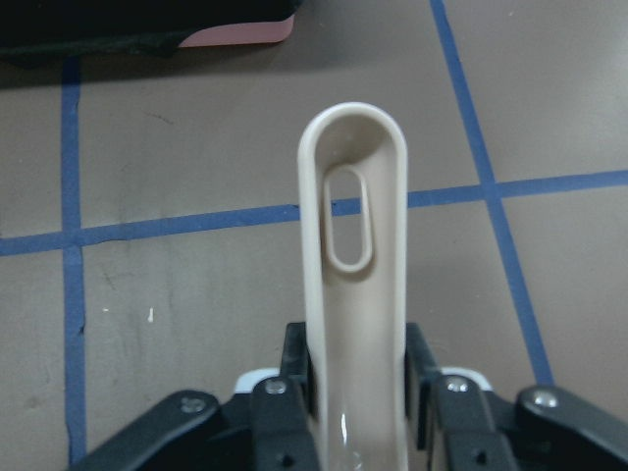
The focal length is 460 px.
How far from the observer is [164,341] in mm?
236

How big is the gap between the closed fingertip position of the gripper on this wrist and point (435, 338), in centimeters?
10.0

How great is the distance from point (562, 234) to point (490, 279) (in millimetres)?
54

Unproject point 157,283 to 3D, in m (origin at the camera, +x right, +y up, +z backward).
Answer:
(-0.088, -0.026, -0.245)

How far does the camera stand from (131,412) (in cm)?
22.5

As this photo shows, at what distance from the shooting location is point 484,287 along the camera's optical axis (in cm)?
25.5

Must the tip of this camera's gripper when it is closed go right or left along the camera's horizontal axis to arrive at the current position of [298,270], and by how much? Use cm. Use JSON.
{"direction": "left", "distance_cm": 2.4}

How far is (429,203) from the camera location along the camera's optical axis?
0.268 m

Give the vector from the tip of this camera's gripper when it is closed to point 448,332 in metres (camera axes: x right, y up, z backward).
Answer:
(0.057, -0.014, -0.086)

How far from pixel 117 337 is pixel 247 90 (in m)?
0.161

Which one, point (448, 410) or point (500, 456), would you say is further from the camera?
point (448, 410)

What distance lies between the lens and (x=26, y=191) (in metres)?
0.256

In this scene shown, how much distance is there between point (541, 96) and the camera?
0.969 feet

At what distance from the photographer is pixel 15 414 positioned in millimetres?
221

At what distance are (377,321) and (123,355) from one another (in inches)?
5.87

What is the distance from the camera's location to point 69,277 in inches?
9.57

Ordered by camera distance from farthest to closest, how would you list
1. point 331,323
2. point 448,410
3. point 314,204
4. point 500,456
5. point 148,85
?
point 148,85
point 331,323
point 314,204
point 448,410
point 500,456

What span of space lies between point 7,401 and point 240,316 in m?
0.119

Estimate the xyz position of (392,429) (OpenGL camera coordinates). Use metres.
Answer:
(0.023, -0.063, -0.148)

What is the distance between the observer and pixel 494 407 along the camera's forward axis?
107 millimetres

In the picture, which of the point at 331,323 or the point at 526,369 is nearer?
the point at 331,323

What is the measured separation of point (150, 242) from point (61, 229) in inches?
1.94

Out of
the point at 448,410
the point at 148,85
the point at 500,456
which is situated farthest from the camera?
the point at 148,85

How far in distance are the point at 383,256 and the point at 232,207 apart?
0.136 meters

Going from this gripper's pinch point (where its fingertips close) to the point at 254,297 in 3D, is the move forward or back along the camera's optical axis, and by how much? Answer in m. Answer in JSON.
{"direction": "forward", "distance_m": 0.086}

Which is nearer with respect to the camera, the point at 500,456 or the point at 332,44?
the point at 500,456

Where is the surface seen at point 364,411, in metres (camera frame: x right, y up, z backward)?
(0.014, -0.059, -0.153)
